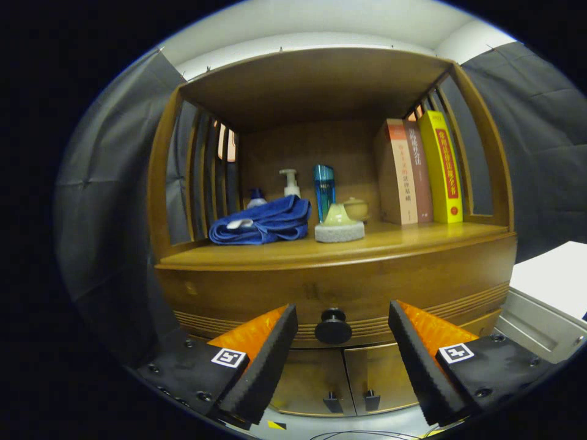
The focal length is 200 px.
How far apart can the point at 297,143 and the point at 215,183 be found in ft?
1.019

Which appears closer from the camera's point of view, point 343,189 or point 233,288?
point 233,288

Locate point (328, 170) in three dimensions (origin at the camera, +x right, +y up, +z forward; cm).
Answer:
(9.6, 16.8, 56.6)

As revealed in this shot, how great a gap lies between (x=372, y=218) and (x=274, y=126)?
1.635 feet

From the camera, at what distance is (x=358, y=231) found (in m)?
0.295

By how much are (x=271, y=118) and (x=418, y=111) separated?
457 mm

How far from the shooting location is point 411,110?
1.517 ft

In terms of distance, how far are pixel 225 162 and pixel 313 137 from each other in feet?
0.998

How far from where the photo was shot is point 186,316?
0.274 meters

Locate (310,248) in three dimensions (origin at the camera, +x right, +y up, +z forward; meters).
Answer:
(0.023, -0.047, 0.284)

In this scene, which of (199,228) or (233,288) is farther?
(199,228)

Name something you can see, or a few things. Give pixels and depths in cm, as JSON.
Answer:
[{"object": "countertop", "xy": [430, 238], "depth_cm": 22.6}, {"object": "drawer", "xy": [332, 293], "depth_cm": 22.9}]

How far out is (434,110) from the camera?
32.8 cm

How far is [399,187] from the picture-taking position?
0.402m

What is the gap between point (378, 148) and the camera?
0.512 meters

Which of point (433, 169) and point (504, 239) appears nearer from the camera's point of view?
point (504, 239)

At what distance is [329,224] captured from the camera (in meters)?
0.308

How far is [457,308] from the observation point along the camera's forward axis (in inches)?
7.46
